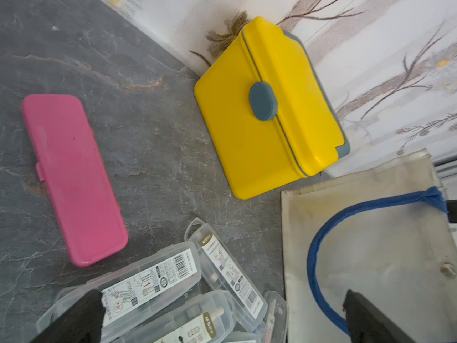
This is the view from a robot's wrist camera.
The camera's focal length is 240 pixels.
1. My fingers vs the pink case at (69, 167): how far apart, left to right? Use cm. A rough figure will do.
left by 14 centimeters
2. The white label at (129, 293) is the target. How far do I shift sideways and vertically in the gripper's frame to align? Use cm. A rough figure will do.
left by 8 centimeters, then down by 9 centimeters
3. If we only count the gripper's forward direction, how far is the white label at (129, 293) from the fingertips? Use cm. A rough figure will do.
7 centimeters
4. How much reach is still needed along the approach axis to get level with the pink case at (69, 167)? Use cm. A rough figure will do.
13 centimeters
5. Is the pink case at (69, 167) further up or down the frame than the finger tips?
up
